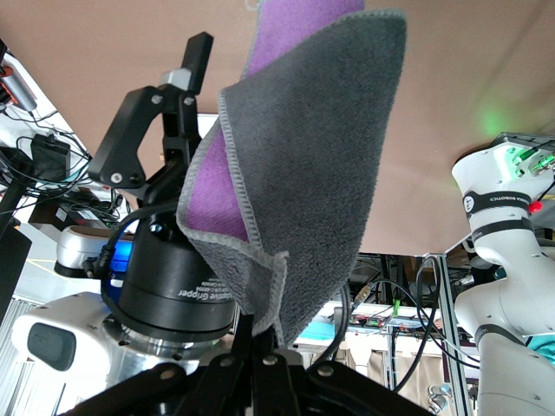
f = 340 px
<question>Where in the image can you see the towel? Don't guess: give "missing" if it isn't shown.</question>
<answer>322,157</answer>
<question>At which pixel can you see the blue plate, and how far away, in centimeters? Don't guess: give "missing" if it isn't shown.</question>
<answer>missing</answer>
